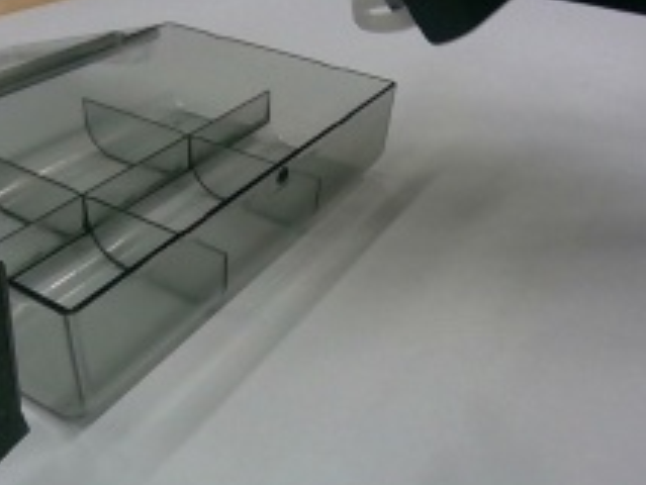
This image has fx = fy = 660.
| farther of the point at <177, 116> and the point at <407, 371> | the point at <177, 116> |
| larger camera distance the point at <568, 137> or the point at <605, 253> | the point at <568, 137> |
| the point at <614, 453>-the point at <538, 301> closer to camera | the point at <614, 453> |
